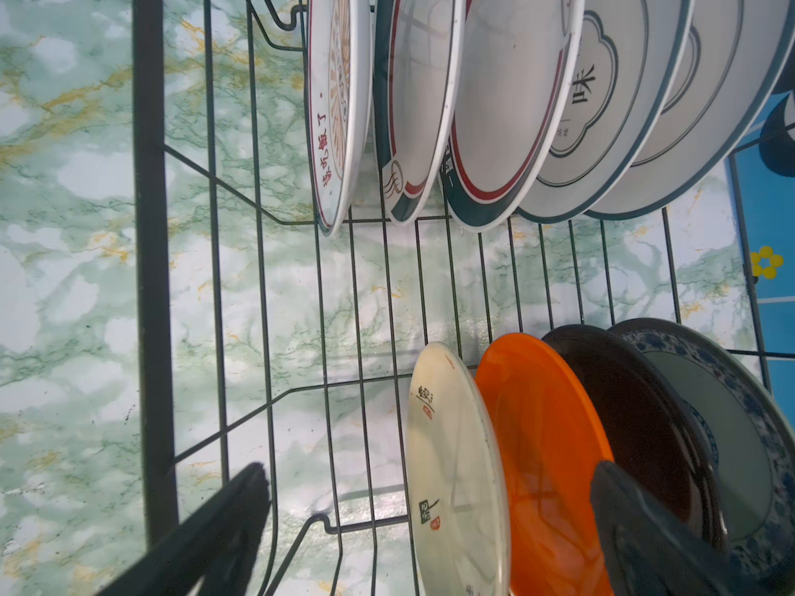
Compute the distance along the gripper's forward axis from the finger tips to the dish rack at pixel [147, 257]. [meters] 0.053 meters
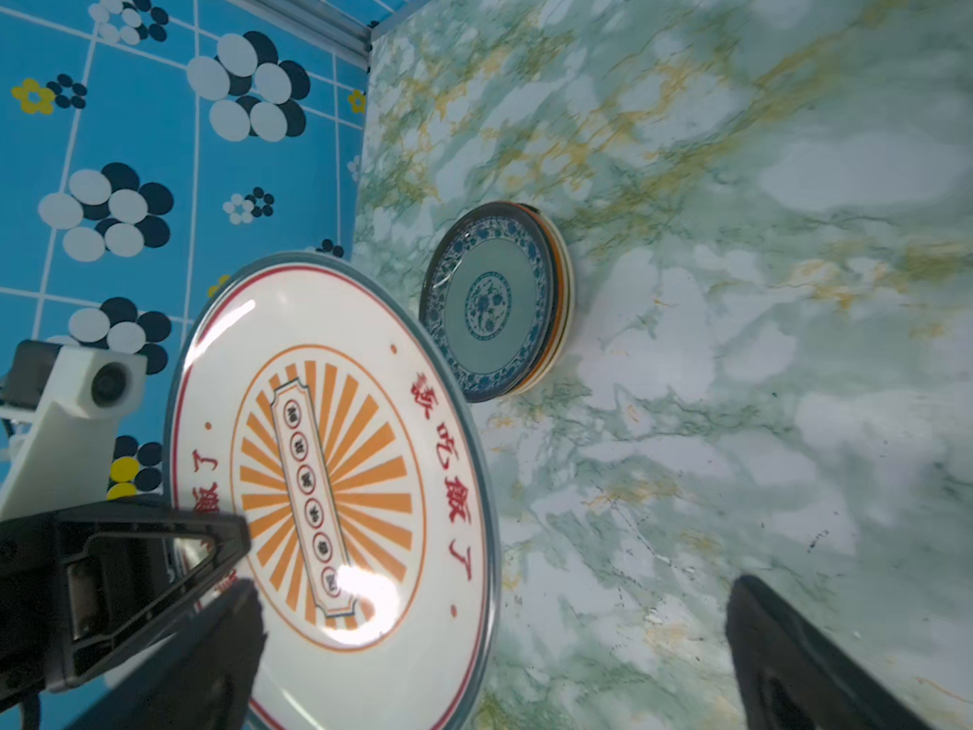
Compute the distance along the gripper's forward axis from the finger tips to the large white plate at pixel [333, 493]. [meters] 0.072 meters
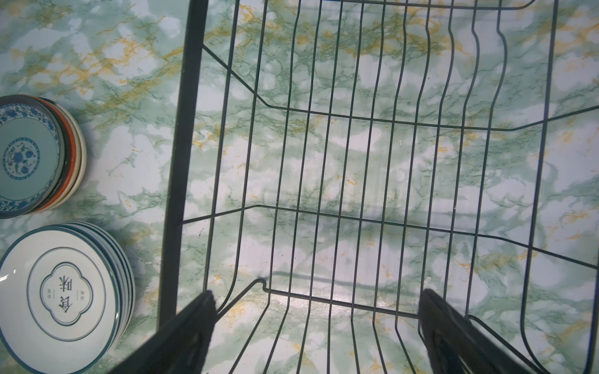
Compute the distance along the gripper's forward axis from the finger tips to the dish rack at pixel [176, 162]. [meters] 0.065 meters
